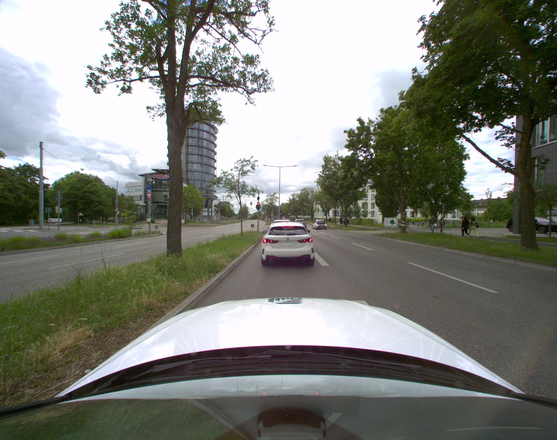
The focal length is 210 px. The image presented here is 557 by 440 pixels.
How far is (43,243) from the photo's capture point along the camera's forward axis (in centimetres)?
1220

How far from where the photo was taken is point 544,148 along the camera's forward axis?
15765 mm

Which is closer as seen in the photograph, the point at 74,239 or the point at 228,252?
the point at 228,252

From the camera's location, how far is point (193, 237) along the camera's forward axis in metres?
19.5

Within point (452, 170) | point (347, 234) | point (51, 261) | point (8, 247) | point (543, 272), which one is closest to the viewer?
point (543, 272)

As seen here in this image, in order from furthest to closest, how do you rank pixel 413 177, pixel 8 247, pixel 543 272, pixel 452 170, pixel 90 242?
pixel 452 170
pixel 413 177
pixel 90 242
pixel 8 247
pixel 543 272

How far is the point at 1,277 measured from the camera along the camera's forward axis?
19.4 feet

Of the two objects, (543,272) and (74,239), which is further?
(74,239)

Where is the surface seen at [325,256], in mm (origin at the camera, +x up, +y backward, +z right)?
(-1543, -8627, 1780)

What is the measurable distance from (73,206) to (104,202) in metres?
6.92

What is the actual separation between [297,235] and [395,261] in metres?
3.77

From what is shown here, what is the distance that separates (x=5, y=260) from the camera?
8.72 m

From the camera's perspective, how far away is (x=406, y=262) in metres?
7.24

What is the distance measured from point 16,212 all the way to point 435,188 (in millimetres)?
91248

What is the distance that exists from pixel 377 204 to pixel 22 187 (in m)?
84.3

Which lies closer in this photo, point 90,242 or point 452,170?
point 90,242

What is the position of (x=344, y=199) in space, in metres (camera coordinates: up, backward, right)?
(3.37, -37.38, 11.17)

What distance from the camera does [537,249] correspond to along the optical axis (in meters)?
8.08

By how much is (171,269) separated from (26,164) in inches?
3453

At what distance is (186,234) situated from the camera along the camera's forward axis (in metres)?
25.0

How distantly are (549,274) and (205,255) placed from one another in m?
9.77

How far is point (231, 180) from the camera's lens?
47.7 ft

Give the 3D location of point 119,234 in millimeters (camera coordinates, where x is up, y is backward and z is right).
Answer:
(-1321, -17927, -14049)
